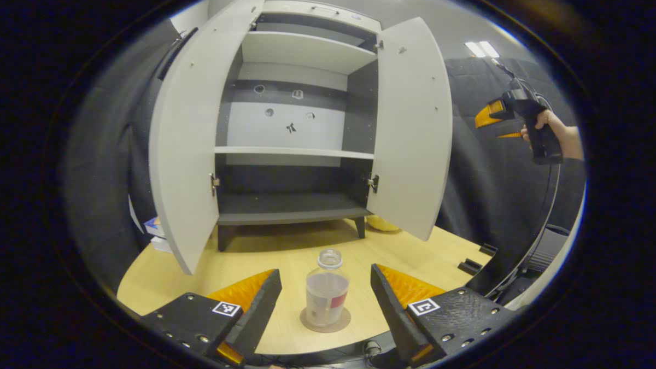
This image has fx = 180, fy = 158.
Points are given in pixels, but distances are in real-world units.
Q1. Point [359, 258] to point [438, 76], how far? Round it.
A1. 0.62 meters

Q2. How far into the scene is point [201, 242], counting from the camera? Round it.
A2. 0.25 meters

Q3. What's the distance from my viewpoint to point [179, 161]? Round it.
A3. 0.18 meters

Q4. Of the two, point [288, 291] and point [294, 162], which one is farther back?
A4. point [294, 162]

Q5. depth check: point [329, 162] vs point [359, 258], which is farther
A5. point [329, 162]

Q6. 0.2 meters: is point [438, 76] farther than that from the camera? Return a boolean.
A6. true

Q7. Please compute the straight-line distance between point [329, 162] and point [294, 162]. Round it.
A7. 0.16 meters

